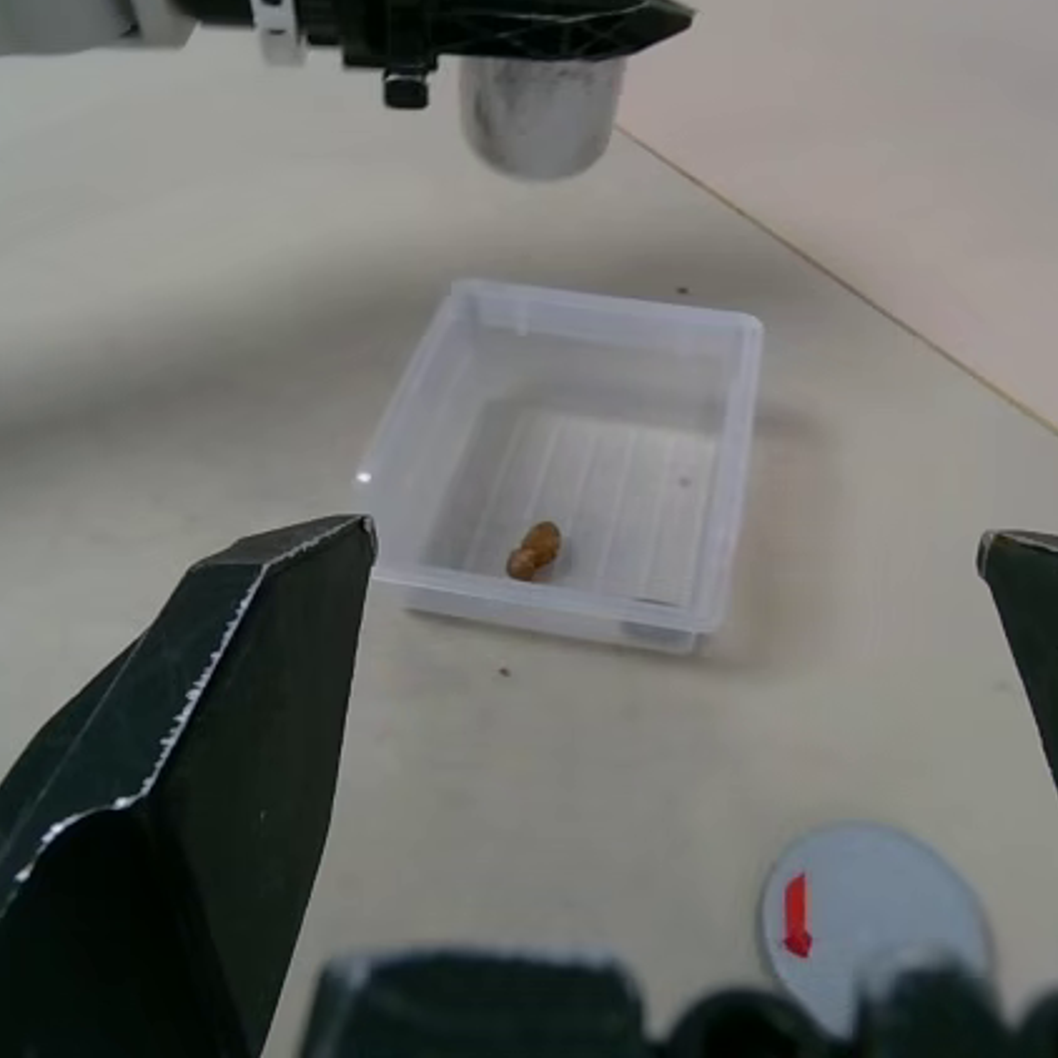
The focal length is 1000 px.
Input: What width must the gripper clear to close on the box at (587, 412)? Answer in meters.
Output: 0.104 m.
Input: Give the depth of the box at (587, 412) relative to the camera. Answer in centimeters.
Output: 33.1 cm.
